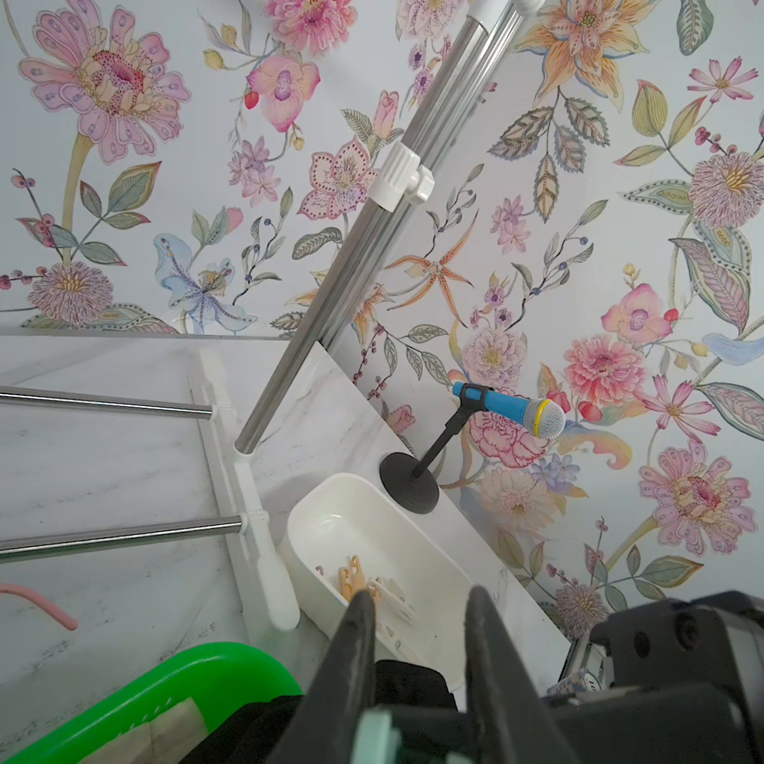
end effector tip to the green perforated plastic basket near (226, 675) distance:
28 cm.
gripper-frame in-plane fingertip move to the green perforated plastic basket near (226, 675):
13 cm to the left, 22 cm down.
